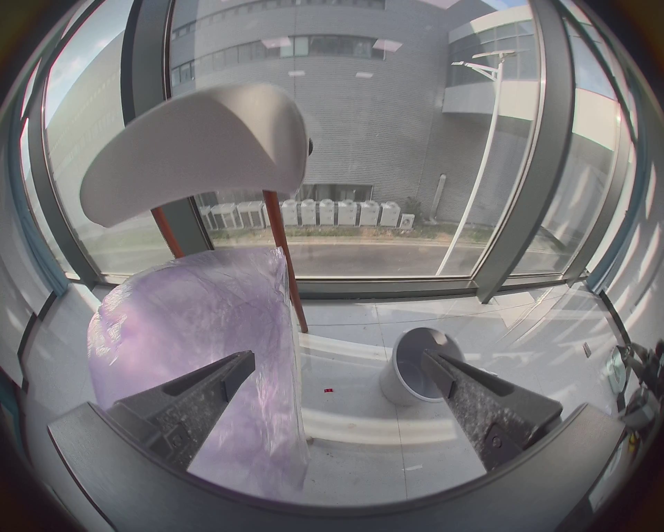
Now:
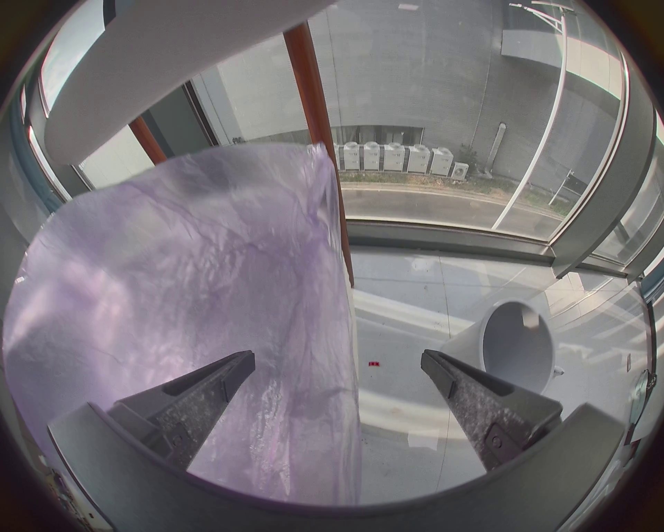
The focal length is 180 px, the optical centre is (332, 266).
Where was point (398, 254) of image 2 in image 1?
[342, 304]
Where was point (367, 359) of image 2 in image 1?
[322, 387]
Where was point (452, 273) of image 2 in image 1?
[386, 314]
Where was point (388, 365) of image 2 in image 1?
[340, 390]
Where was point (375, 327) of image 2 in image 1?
[327, 362]
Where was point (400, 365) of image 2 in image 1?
[350, 389]
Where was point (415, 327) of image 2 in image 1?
[358, 358]
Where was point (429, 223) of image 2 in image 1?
[365, 277]
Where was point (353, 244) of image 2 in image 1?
[307, 298]
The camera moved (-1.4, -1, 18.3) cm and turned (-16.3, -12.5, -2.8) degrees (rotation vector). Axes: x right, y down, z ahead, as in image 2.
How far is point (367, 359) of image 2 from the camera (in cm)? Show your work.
Match in image 1: (322, 387)
Lens distortion: too large to triangulate
Depth: about 47.1 cm
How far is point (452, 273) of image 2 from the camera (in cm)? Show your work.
Match in image 1: (386, 314)
Lens distortion: too large to triangulate
Depth: about 57.1 cm
